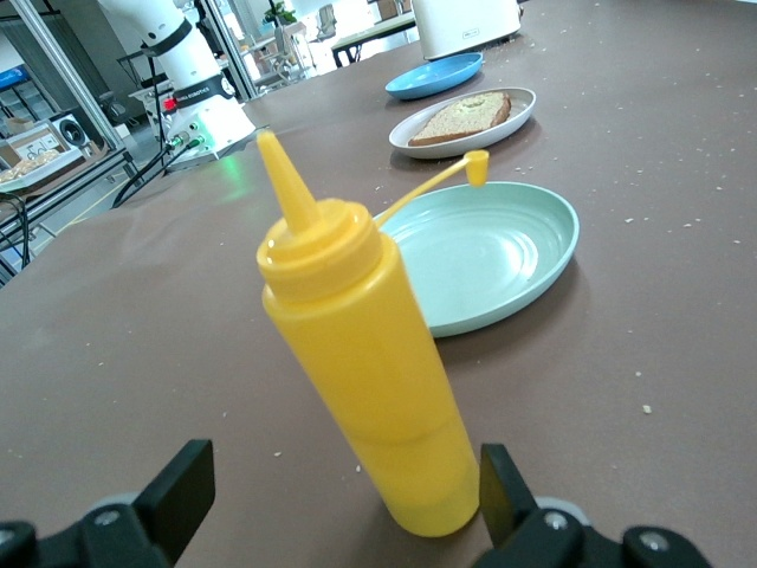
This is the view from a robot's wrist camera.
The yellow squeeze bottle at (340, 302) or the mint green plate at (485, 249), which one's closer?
yellow squeeze bottle
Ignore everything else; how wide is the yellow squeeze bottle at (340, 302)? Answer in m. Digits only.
0.04
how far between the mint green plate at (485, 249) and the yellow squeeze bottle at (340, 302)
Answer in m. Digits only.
0.26
